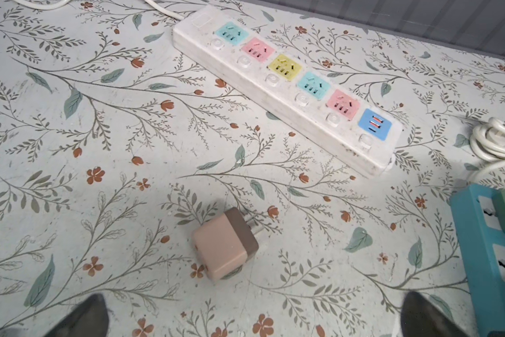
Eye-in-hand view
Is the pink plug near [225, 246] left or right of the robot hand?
Left
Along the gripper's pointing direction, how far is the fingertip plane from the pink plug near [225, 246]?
Around 12 cm
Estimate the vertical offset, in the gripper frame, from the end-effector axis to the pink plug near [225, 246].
Down: 9 cm
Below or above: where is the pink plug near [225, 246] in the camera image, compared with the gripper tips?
Above
